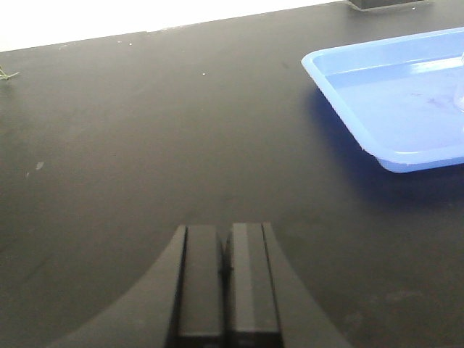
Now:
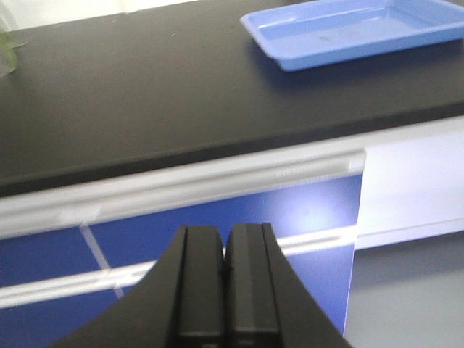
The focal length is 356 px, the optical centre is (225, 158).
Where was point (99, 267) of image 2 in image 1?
out of view
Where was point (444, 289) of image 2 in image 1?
out of view
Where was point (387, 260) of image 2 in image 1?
out of view
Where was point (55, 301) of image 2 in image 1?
out of view
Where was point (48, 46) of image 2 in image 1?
[44, 81]
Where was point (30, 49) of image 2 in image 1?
[21, 83]
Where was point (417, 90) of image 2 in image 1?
out of view
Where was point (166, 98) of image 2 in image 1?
[191, 214]
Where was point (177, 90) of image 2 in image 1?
[210, 195]
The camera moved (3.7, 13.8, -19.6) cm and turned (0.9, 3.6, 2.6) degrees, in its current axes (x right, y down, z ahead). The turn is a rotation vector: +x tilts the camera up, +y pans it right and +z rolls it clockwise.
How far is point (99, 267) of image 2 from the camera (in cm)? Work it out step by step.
In image 1: out of view, so can't triangulate
Depth ~ 52.9 cm
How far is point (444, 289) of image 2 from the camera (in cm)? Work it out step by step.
In image 1: out of view, so can't triangulate
Depth ~ 105.0 cm
